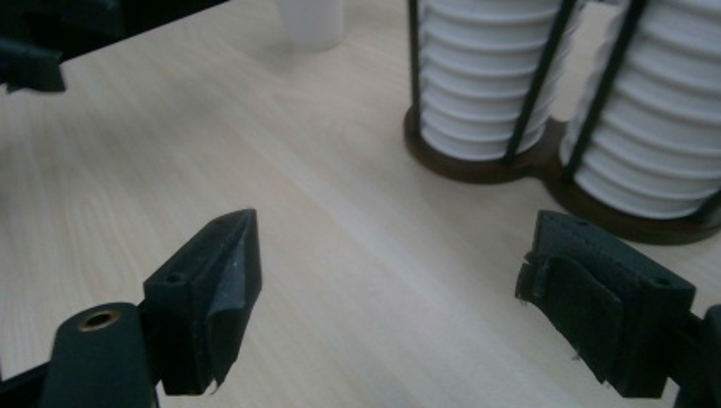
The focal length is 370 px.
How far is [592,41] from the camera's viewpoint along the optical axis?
35.5cm

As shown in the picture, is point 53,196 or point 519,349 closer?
point 519,349

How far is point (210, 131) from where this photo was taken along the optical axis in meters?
0.322

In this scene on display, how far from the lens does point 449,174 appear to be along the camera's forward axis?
24.9 centimetres

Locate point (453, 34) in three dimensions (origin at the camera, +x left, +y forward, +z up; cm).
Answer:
(-4.8, 19.1, 8.8)

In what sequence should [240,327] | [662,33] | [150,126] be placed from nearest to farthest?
[240,327] → [662,33] → [150,126]

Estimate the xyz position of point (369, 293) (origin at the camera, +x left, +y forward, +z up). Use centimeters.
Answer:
(-0.6, 20.2, -4.9)

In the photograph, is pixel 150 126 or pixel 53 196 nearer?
pixel 53 196

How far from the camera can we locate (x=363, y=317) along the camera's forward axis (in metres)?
0.194

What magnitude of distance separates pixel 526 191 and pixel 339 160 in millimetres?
132

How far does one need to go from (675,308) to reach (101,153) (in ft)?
1.256

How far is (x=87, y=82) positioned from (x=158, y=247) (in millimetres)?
291

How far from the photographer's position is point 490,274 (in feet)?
0.662

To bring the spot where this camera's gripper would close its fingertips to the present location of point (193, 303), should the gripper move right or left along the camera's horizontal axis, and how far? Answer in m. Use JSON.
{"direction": "left", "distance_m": 0.038}

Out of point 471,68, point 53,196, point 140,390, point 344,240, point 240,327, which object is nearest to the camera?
point 140,390

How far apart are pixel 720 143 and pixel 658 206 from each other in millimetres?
43

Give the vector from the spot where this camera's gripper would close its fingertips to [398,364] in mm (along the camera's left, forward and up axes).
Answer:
(-10, 64, -70)

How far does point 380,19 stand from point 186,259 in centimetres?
44.0

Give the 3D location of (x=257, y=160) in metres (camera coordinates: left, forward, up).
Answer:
(0.080, 0.289, 0.034)

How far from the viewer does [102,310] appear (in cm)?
6.4

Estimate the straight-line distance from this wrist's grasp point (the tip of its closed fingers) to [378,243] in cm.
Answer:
11.3

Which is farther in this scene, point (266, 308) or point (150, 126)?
point (150, 126)

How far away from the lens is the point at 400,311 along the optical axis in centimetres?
19.3

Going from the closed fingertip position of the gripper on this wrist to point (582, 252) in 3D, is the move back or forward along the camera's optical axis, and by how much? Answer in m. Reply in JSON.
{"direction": "back", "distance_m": 0.034}

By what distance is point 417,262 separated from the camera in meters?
0.212

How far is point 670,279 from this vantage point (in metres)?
0.065

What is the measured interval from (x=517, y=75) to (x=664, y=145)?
7.4 cm
